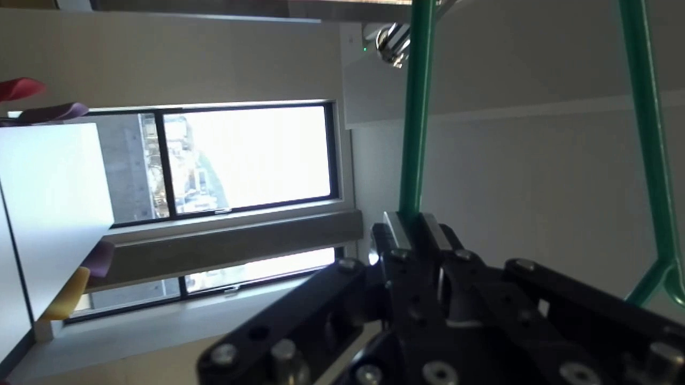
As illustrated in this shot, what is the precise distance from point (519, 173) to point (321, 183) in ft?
11.57

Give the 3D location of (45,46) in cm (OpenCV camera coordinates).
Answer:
(-253.4, -125.8, 332.8)

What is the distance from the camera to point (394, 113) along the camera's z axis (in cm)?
266.3

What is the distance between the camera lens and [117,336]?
4.29 metres

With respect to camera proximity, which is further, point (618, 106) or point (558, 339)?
point (618, 106)

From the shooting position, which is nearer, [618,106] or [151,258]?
[618,106]

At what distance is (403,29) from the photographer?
13.15 inches

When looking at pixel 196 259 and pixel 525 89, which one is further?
pixel 196 259

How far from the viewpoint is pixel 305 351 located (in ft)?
0.32

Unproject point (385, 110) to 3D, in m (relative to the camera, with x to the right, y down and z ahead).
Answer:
(0.294, -0.607, 2.828)

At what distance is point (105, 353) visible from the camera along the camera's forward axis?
4.01 metres

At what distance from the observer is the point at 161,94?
3.76 m

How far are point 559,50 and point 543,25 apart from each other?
0.12 m

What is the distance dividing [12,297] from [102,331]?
3.22 m

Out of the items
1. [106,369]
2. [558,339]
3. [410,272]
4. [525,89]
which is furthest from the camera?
[106,369]

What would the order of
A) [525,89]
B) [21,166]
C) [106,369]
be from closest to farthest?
1. [525,89]
2. [21,166]
3. [106,369]

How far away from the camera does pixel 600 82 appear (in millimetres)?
1134

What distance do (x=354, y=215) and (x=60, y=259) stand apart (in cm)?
320.2

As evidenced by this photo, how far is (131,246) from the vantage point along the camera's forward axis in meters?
4.31

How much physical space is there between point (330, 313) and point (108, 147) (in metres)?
4.70

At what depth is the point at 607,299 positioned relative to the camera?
0.362 ft

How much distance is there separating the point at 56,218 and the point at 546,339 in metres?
2.88

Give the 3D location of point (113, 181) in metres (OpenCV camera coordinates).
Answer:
(-2.463, -0.144, 4.192)
